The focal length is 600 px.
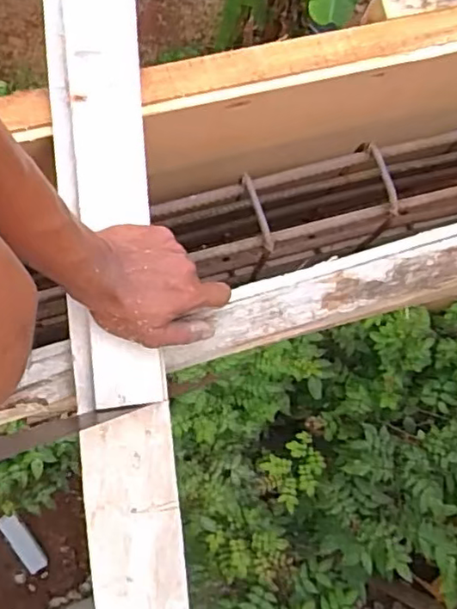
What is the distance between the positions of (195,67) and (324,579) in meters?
1.645

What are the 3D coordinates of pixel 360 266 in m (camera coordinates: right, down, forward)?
(0.128, -0.039, 0.616)

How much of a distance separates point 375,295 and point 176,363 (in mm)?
213

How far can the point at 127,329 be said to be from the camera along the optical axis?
520 millimetres

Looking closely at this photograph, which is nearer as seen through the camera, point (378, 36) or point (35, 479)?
point (378, 36)

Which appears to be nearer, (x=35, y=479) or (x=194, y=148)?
(x=194, y=148)

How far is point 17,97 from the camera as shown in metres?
0.550

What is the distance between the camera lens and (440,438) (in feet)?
5.437

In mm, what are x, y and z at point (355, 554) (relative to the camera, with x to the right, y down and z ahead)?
(324, 656, 1671)

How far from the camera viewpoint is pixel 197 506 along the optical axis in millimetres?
1528

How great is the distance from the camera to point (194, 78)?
1.916ft

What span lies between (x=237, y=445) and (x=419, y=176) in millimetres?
1155

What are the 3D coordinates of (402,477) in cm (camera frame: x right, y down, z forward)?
(42.8, 43.2, 159.5)

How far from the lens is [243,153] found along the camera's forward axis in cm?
73.2

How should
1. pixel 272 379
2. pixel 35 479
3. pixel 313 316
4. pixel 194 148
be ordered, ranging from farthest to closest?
pixel 35 479 > pixel 272 379 > pixel 194 148 > pixel 313 316

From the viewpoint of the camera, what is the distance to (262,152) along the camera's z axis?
0.743 m

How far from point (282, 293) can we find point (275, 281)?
1.4cm

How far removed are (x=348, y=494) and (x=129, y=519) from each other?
47.63 inches

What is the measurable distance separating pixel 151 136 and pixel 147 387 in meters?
0.259

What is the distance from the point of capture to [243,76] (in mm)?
592

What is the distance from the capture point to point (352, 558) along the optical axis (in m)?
1.686

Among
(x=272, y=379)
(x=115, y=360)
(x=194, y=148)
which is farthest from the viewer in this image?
(x=272, y=379)

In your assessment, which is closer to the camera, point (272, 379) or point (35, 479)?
point (272, 379)
